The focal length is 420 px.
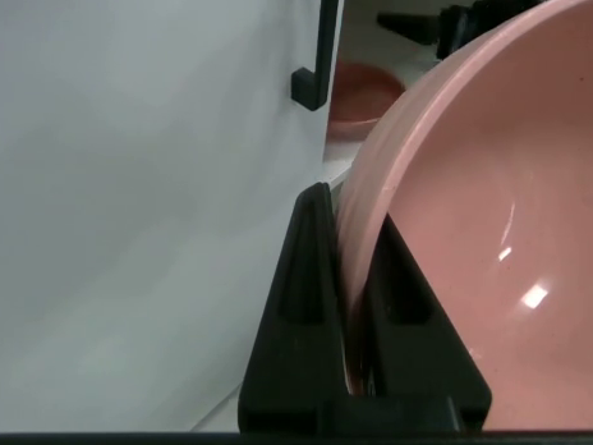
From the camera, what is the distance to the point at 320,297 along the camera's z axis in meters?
0.087

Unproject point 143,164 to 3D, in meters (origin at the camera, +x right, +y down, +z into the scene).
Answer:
(-0.077, -0.029, 0.212)

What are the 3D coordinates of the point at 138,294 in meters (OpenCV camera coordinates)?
(-0.103, 0.047, 0.275)

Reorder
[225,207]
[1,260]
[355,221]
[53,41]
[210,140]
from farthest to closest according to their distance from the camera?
[225,207] > [210,140] > [1,260] > [53,41] > [355,221]

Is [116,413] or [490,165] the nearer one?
[490,165]

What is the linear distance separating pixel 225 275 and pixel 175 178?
0.439 ft

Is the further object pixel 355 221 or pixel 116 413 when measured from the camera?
pixel 116 413

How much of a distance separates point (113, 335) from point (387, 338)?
252 mm

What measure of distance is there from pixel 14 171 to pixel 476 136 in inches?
6.88

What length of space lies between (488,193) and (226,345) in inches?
14.00

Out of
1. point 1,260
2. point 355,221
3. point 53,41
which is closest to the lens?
point 355,221

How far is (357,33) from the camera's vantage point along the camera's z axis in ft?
2.051

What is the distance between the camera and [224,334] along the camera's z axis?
1.389 feet

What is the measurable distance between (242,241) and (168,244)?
0.263ft

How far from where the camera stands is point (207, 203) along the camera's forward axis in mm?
274

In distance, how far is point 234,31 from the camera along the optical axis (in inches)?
8.12

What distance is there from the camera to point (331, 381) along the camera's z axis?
6.9 cm

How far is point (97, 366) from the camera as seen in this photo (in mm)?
288

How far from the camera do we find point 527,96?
0.449 ft

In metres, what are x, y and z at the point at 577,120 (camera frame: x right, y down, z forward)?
(0.100, -0.036, 0.145)

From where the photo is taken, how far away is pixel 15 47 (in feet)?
0.460

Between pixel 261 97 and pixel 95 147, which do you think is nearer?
pixel 95 147

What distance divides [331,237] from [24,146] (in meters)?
0.132
